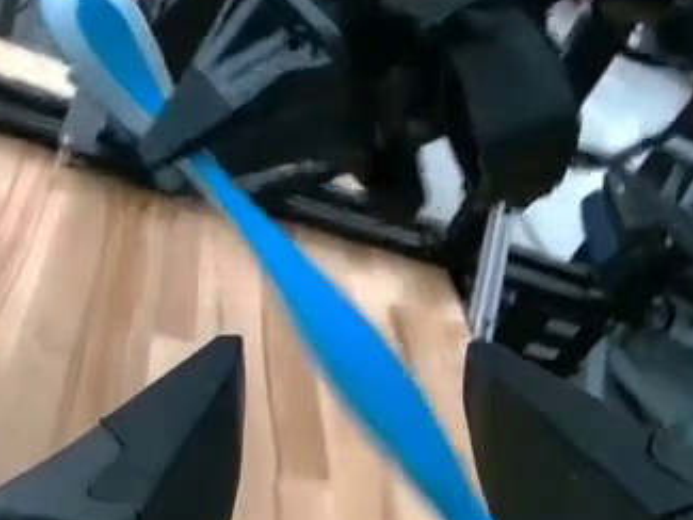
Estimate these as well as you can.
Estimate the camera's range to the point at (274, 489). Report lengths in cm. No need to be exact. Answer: 45 centimeters.
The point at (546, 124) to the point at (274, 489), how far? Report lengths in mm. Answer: 313 millimeters.
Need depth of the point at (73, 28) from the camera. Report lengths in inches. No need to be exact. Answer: 10 inches.
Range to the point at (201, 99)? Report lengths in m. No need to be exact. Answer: 0.24 meters.
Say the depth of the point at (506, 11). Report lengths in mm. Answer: 240 millimeters.
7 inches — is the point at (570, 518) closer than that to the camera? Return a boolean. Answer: True
